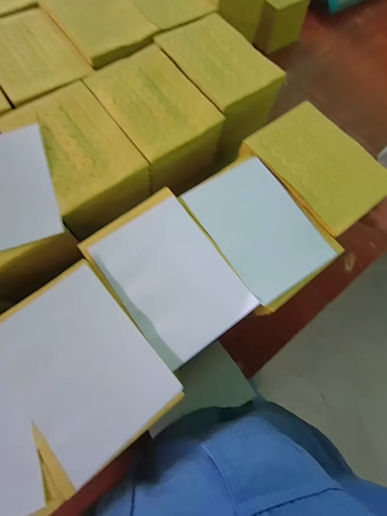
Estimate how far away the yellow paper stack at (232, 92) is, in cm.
42.8
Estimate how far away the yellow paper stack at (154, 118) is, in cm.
40.4
